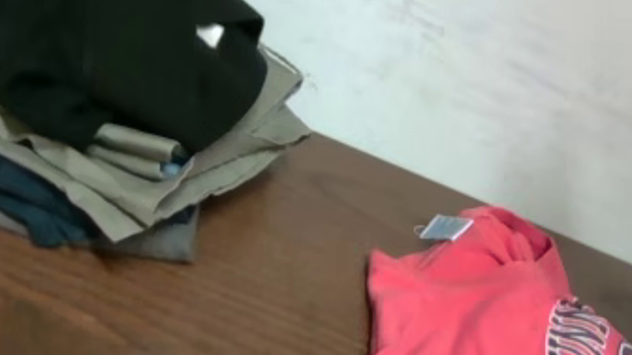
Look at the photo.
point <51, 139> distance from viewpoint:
33 cm.
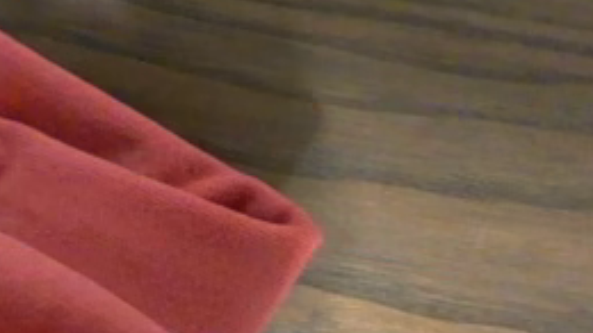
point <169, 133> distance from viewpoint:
16 cm.
